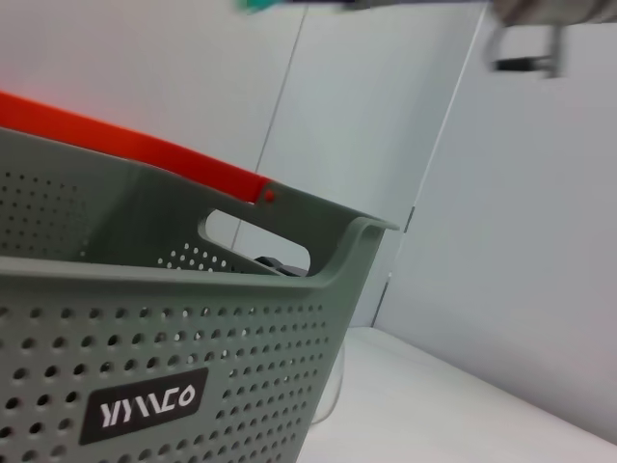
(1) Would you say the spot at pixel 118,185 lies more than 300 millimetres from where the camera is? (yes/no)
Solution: yes
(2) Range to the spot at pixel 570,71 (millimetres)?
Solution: 853 millimetres from the camera.
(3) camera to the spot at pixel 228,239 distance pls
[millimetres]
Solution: I'd say 633 millimetres.
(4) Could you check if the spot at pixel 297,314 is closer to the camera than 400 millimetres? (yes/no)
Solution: yes
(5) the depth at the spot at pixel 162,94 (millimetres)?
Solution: Looks like 506 millimetres.
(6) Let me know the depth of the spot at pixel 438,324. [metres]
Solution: Close to 0.922 metres.
